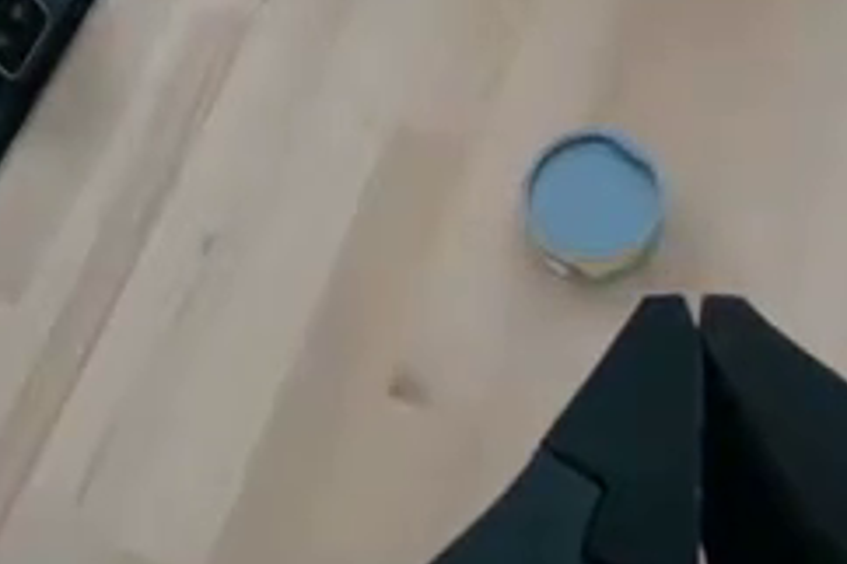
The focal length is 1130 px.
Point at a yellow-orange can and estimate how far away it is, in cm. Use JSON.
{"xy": [589, 201], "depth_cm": 52.2}
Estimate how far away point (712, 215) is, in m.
0.545
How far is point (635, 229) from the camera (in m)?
0.514
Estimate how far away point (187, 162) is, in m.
0.571
